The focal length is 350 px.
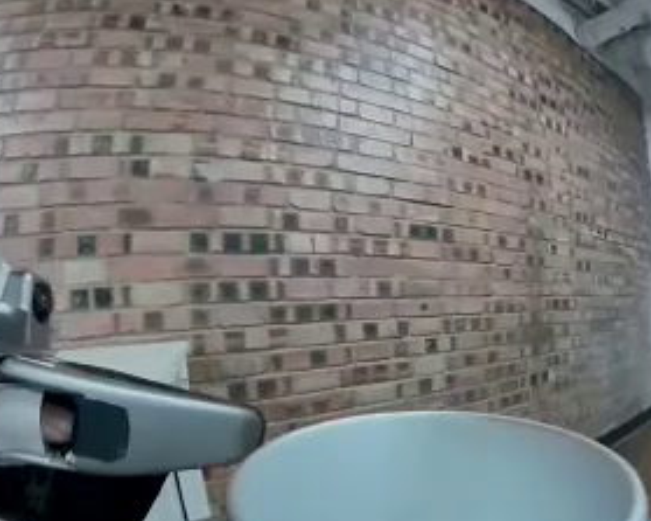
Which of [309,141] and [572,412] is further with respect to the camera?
[572,412]

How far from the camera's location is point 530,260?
3.816 ft

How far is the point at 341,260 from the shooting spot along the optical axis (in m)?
0.938

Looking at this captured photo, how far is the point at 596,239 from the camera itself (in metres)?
1.329

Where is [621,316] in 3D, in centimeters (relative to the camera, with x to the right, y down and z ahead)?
(146.7, 22.6, 134.5)

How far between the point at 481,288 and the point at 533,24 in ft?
4.379

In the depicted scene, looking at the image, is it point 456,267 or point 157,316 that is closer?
point 157,316

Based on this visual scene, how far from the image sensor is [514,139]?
3.976ft

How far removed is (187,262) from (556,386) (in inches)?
52.51

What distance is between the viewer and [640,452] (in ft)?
3.417

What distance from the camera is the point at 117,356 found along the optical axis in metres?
0.697

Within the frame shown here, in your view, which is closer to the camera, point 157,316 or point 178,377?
point 178,377

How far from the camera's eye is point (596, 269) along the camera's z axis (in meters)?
1.303

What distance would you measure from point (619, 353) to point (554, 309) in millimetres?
635

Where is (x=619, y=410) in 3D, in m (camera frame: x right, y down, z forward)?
(1.474, 0.730, 1.265)

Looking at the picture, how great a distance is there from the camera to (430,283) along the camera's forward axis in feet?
3.312

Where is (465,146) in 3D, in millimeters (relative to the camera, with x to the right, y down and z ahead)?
(443, -399, 1123)

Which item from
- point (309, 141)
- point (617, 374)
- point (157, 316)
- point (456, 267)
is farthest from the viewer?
point (617, 374)

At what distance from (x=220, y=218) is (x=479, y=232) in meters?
0.772

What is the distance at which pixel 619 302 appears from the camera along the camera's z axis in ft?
4.439

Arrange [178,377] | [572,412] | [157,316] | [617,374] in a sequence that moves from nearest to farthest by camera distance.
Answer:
[178,377]
[157,316]
[572,412]
[617,374]

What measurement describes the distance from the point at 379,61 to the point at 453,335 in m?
0.874

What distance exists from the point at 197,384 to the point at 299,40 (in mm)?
921
